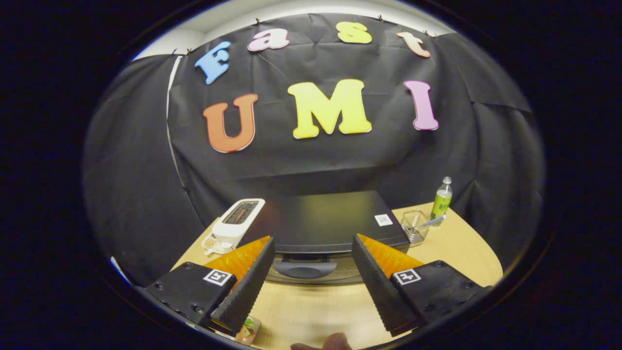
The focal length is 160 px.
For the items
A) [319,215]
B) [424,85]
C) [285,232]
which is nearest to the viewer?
[285,232]

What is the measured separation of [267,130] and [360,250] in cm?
66.0

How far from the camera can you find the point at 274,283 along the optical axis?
31.8 centimetres

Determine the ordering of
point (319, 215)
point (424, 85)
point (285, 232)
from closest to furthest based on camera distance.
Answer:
point (285, 232)
point (319, 215)
point (424, 85)

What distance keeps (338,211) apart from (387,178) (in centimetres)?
44.3

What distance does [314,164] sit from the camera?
0.672 m

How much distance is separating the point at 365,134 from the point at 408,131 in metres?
0.220

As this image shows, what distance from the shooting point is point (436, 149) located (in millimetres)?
610

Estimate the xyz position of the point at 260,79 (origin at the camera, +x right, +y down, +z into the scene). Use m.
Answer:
(-0.265, -0.541, 0.568)

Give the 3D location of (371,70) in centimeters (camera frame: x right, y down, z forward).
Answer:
(26.7, -59.2, 53.9)

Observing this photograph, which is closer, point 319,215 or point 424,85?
point 319,215

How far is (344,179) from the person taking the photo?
0.684 metres

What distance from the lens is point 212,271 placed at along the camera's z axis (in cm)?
6.2

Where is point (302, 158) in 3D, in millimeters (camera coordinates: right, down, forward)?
(-58, -94, 669)

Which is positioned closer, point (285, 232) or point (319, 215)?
point (285, 232)

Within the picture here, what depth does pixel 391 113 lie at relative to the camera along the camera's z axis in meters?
0.594

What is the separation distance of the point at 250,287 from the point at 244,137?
0.707 m

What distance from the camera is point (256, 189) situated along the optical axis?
702mm

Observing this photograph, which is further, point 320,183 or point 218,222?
point 320,183

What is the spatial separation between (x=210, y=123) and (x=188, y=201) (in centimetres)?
56.2

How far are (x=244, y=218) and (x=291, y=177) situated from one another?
13.55 inches

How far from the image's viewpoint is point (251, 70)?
545 millimetres

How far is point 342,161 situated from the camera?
665 mm
